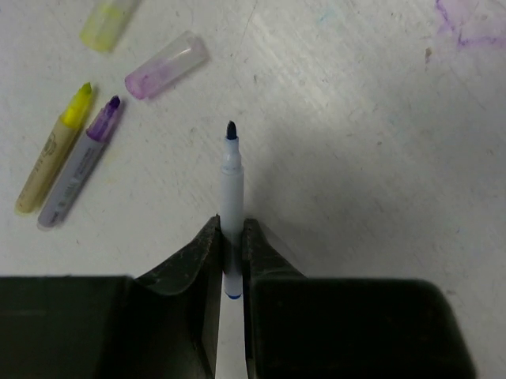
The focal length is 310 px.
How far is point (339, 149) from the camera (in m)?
0.130
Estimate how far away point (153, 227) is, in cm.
17.8
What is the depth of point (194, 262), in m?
0.092
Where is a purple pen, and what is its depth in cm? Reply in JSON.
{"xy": [90, 145], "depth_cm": 16.7}
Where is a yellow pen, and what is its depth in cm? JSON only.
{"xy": [67, 126], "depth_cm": 16.7}
